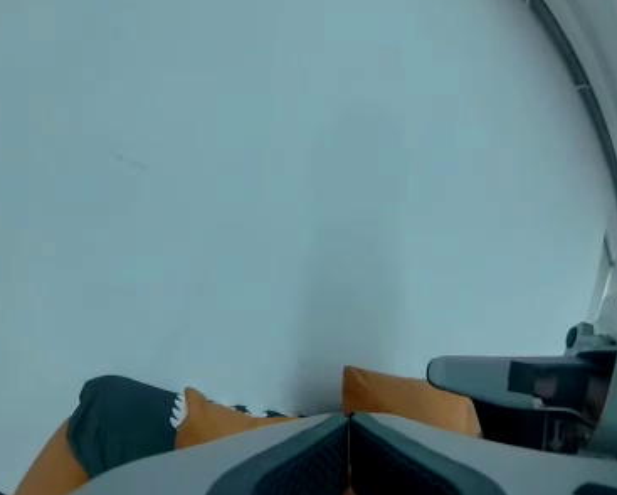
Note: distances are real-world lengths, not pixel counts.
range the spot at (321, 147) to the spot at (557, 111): 142 cm
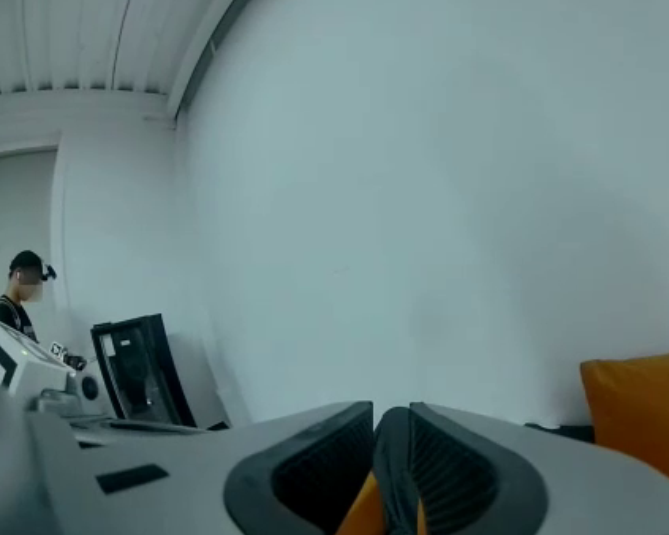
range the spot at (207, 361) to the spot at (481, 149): 207 cm
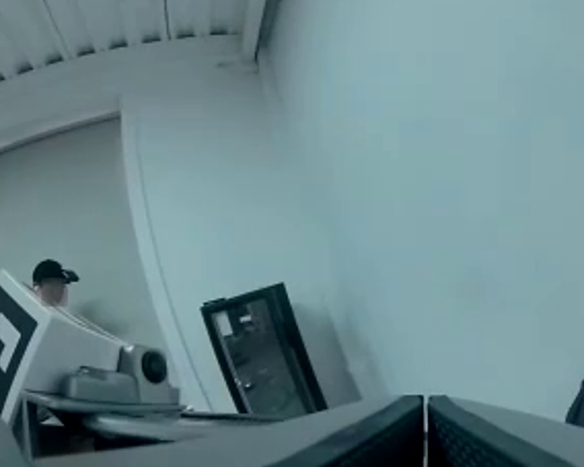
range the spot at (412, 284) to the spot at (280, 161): 150 cm
